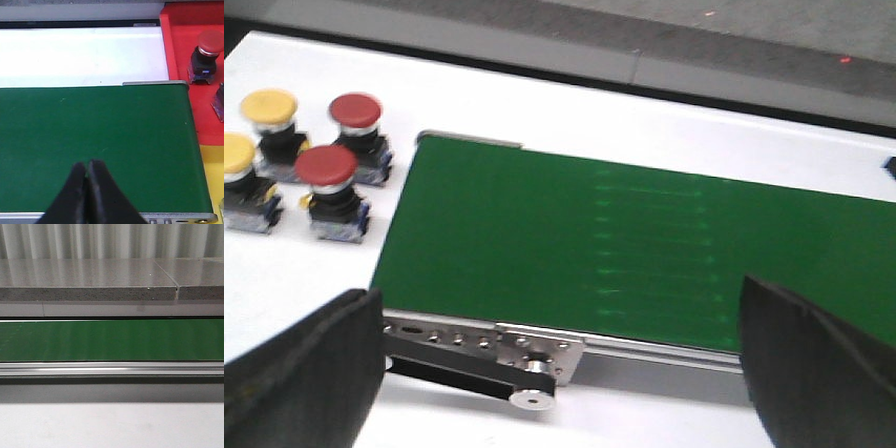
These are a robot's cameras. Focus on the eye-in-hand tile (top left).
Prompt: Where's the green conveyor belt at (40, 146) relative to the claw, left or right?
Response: Left, judging by the image.

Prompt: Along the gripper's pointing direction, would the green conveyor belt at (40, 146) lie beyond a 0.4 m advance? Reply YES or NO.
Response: NO

